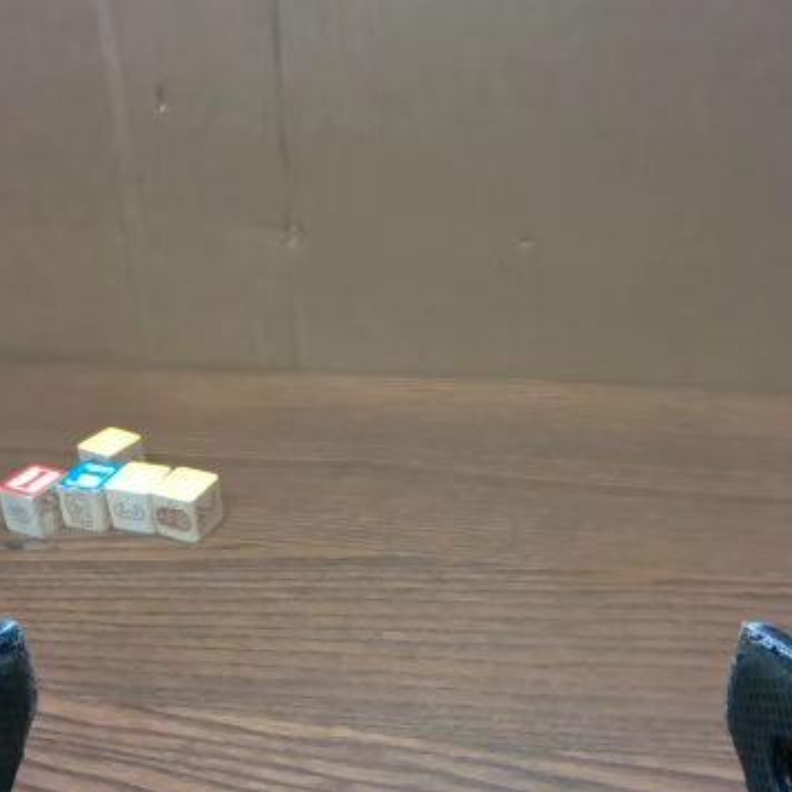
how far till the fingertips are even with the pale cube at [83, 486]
About 29.4 centimetres along the axis.

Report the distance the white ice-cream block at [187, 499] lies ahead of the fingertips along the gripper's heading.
About 28.0 centimetres.

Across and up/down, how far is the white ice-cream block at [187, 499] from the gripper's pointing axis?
It's 11.0 centimetres to the left and 15.4 centimetres down.

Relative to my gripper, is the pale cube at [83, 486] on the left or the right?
Going by the photo, left.

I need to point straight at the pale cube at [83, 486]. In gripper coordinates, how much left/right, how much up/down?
To center the pale cube at [83, 486] on the tool axis, the gripper moves 17.6 centimetres to the left and 15.4 centimetres down.

